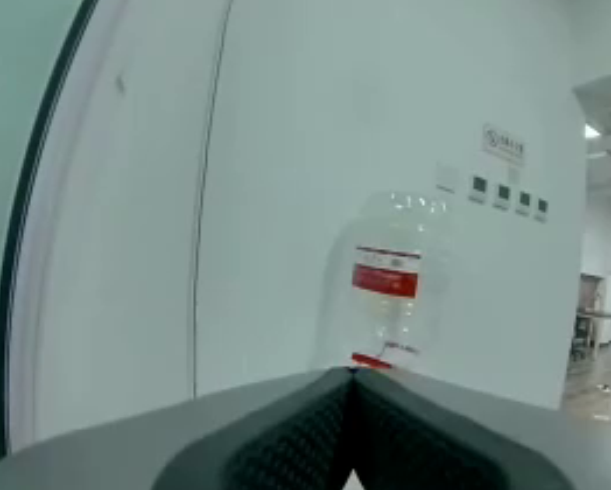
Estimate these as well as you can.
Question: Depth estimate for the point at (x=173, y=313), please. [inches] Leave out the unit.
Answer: 32.6

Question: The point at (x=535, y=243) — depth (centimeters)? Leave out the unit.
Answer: 120.3

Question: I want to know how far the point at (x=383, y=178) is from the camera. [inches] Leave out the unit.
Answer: 38.8

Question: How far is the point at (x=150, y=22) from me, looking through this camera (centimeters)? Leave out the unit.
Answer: 77.3

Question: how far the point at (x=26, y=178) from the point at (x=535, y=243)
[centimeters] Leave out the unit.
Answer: 152.5

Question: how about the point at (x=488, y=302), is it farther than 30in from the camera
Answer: Yes

